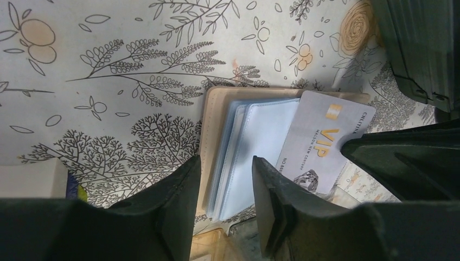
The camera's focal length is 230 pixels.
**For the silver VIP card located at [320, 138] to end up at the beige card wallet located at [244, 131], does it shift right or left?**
Left

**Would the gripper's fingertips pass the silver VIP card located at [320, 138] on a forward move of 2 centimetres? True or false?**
False

